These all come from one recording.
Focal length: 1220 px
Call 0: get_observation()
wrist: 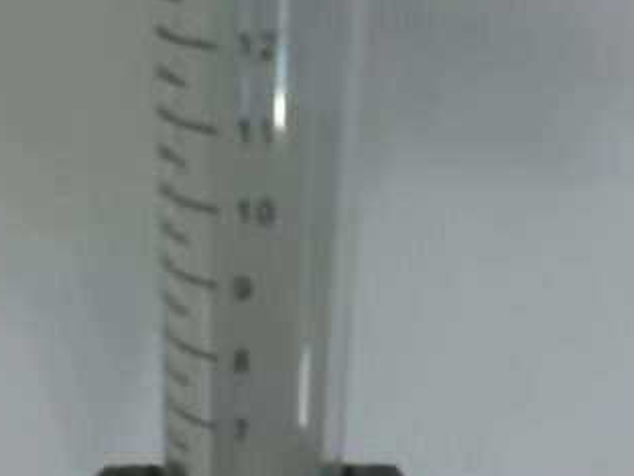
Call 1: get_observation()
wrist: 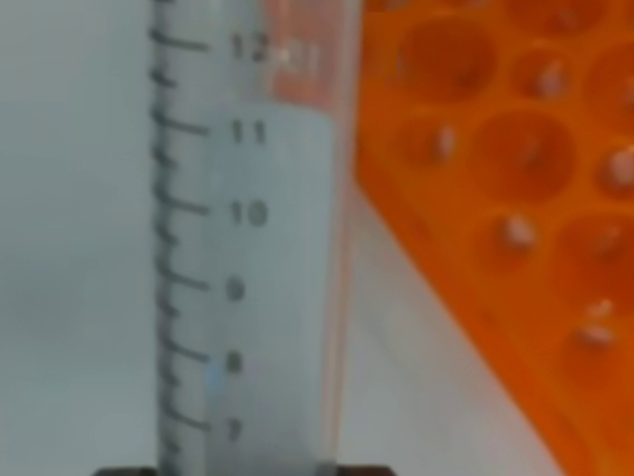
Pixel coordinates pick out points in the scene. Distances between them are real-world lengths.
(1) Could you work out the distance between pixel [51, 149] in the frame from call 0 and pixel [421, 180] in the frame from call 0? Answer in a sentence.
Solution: The estimated distance from pixel [421, 180] in the frame from call 0 to pixel [51, 149] in the frame from call 0 is 2.0 inches.
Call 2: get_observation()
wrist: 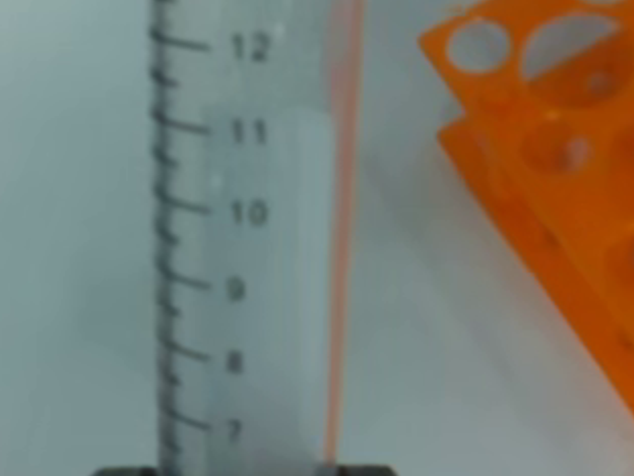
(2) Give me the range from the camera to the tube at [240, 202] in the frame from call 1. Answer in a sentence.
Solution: As far as I can tell, the tube at [240, 202] in the frame from call 1 is 3.8 inches from the camera.
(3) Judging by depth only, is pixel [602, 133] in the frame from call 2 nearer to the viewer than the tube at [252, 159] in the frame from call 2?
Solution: Nope
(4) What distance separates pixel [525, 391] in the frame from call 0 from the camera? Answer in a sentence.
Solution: Measured from the camera, pixel [525, 391] in the frame from call 0 is 7.1 inches away.
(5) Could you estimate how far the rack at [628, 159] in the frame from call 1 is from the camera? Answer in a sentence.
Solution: The image puts the rack at [628, 159] in the frame from call 1 at a depth of 13.0 inches.
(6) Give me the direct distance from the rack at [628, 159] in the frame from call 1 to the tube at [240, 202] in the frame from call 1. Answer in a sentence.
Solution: From the rack at [628, 159] in the frame from call 1 to the tube at [240, 202] in the frame from call 1 it is 9.8 inches.
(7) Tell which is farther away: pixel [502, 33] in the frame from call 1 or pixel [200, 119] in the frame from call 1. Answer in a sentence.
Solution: Of the pair pixel [502, 33] in the frame from call 1 and pixel [200, 119] in the frame from call 1, the one farther out is pixel [502, 33] in the frame from call 1.
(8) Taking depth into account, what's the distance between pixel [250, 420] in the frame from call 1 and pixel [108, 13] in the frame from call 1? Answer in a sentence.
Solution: The direct distance between pixel [250, 420] in the frame from call 1 and pixel [108, 13] in the frame from call 1 works out to 14.3 inches.
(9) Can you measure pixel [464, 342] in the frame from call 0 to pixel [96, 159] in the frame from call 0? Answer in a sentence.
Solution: The straight-line distance between pixel [464, 342] in the frame from call 0 and pixel [96, 159] in the frame from call 0 is 2.3 inches.
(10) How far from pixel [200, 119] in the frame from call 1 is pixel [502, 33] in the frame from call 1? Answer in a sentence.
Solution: In the real scene, pixel [502, 33] in the frame from call 1 and pixel [200, 119] in the frame from call 1 are separated by 10.0 inches, point to point.
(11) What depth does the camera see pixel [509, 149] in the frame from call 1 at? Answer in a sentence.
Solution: The image puts pixel [509, 149] in the frame from call 1 at a depth of 13.1 inches.
